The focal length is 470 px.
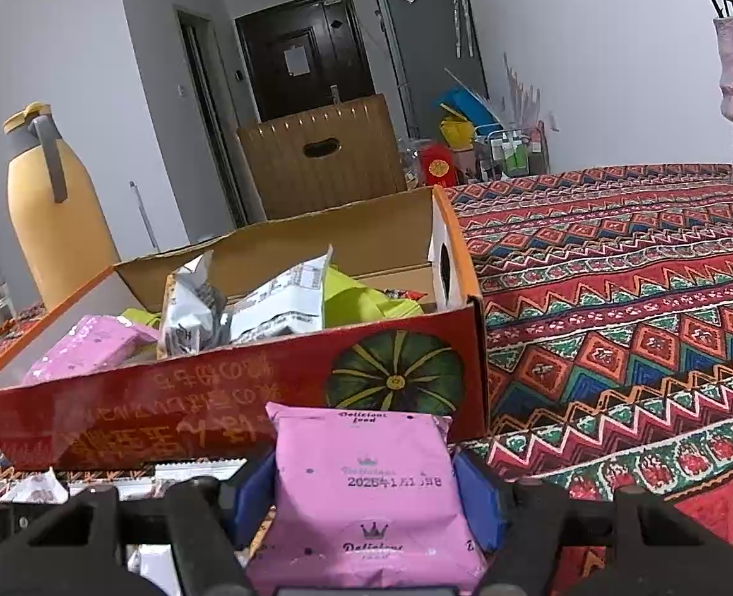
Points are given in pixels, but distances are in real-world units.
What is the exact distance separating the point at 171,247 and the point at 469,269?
9.451 feet

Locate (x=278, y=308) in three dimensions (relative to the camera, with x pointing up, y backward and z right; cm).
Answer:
(-0.4, -20.7, -3.9)

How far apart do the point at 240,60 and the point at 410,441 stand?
4.922 m

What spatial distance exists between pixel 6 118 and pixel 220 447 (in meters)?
3.466

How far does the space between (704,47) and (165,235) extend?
283.2 cm

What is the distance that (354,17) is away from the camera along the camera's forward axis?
4074 millimetres

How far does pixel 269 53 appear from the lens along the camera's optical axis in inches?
166.99

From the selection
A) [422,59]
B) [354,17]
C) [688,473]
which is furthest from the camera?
[354,17]

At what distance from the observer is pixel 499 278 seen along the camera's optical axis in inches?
13.95

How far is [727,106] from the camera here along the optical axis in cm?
45.5

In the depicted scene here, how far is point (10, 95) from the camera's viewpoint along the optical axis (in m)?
2.279

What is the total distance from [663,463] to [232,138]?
412.9cm

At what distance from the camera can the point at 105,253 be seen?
1.979 feet

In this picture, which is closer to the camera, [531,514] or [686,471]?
[531,514]

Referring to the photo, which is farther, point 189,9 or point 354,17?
point 354,17

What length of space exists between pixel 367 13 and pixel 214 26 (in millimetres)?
1471

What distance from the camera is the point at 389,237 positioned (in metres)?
0.394

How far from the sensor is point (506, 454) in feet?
0.624

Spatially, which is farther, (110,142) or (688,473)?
(110,142)

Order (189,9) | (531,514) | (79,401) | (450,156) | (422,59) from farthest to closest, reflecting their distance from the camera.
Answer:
1. (189,9)
2. (422,59)
3. (450,156)
4. (79,401)
5. (531,514)

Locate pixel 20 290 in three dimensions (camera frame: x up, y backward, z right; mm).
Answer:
(137, -2882, -2631)

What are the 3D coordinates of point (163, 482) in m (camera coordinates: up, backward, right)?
(-0.085, -0.196, -0.097)

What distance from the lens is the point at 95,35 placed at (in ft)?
7.167
